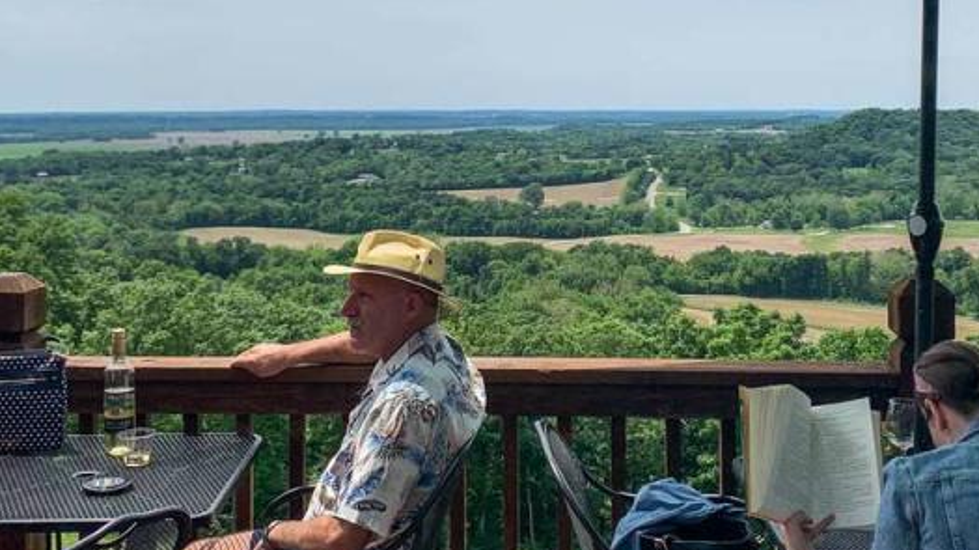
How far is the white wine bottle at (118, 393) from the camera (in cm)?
343.0
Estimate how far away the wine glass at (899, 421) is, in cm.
302.5
